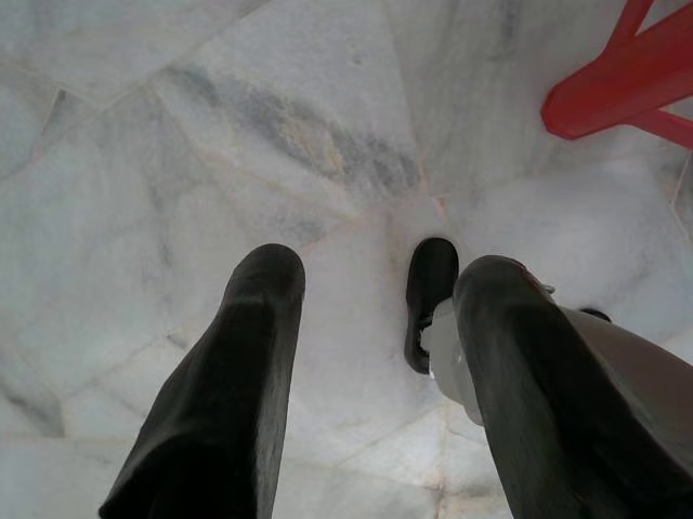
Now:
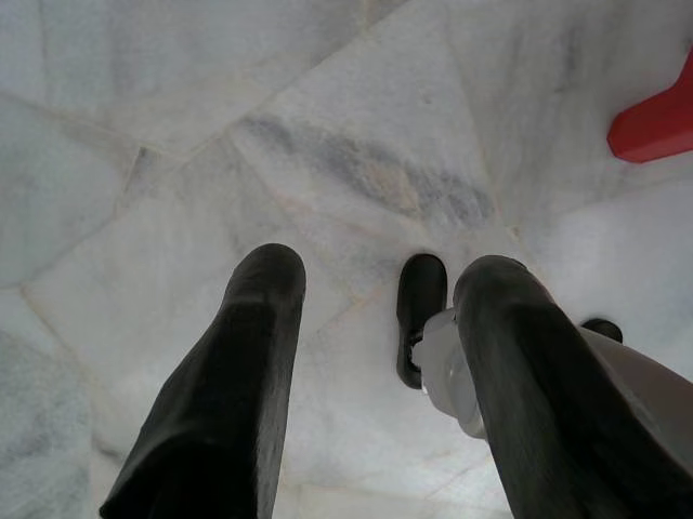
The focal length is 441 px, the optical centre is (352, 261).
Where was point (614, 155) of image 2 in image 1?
[546, 129]
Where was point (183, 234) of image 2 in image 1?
[101, 183]
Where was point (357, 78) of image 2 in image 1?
[286, 32]
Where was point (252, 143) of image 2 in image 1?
[175, 93]
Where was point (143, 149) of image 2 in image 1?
[62, 92]
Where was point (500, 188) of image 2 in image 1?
[427, 156]
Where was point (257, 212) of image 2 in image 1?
[177, 165]
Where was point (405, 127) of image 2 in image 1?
[333, 86]
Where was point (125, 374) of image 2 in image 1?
[35, 323]
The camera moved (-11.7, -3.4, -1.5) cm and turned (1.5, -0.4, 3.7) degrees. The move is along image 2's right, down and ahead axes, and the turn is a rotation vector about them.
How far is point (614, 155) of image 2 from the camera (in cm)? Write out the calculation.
Match in image 1: (546, 129)
Lens distortion: small
With the camera's turn undone = (546, 129) rotated by (-1.5, 0.4, -3.7) degrees = (540, 129)
Parallax in x = 540 - 614 = -74 px
Pixels from centre = 540 - 352 = 188 px
Depth = (focal length * move right - pixels from centre * move ahead) / parallax = (441 * (-11.7) - 188 * (-1.5)) / (-74) = (-5159.7 - (-282)) / (-74) = -4877.7 / (-74) = 65.9 cm
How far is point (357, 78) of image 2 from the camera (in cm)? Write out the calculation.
Match in image 1: (286, 32)
Lens distortion: small
With the camera's turn undone = (286, 32) rotated by (-1.5, 0.4, -3.7) degrees = (276, 51)
Parallax in x = 276 - 357 = -81 px
Pixels from centre = 276 - 352 = -76 px
Depth = (focal length * move right - pixels from centre * move ahead) / parallax = (441 * (-11.7) - (-76) * (-1.5)) / (-81) = (-5159.7 - 114) / (-81) = -5273.7 / (-81) = 65.1 cm
